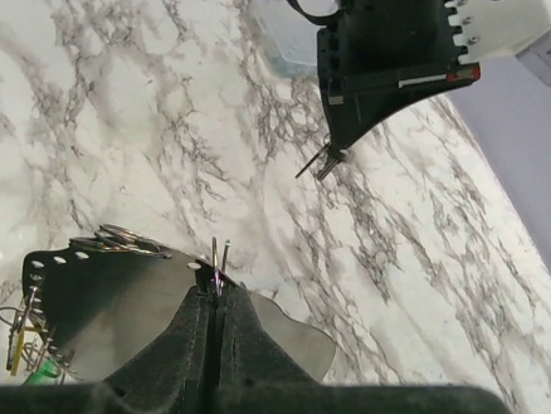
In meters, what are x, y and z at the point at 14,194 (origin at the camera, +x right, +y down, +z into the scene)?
(-0.218, -0.011, 0.397)

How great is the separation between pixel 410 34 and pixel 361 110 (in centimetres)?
7.4

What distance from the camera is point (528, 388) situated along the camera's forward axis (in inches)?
22.22

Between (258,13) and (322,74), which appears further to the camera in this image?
(258,13)

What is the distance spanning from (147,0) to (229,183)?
0.280 meters

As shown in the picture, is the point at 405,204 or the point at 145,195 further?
the point at 405,204

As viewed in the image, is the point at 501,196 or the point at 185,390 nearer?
the point at 185,390

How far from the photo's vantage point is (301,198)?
558 millimetres

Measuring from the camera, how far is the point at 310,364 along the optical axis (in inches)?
17.37

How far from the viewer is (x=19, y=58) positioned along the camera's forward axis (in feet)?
1.568

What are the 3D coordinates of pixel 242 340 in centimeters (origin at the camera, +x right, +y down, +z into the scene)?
(-0.7, 2.6, 9.6)

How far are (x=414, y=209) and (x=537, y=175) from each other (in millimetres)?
239

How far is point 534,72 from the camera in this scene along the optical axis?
32.2 centimetres

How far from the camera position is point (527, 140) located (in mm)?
766

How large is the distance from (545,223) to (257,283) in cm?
49.8

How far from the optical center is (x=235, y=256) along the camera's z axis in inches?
18.53

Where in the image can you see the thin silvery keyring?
[217, 258]

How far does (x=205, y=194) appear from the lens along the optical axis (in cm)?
49.4
